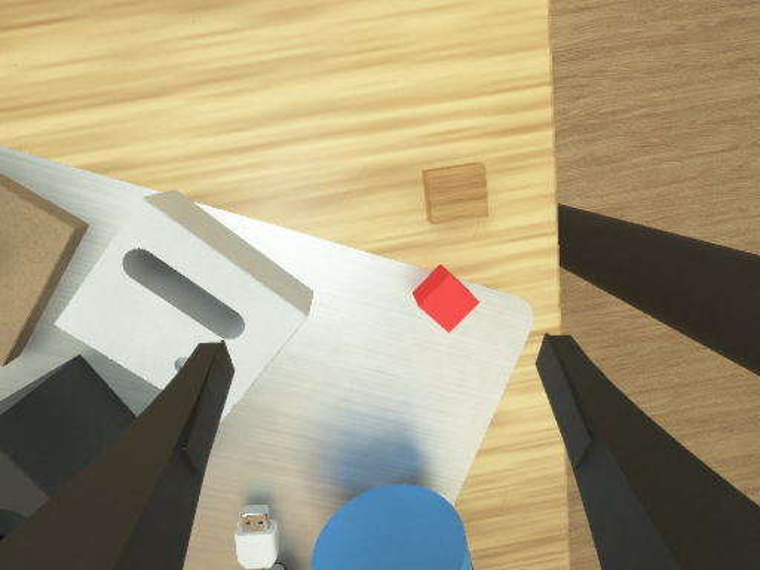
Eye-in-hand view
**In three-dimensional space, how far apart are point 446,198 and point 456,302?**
Roughly 4cm.

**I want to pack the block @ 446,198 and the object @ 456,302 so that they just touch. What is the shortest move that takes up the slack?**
Roughly 2cm.

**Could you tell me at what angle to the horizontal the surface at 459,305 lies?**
Roughly 0 degrees.

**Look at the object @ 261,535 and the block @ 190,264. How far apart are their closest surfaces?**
Roughly 7cm.

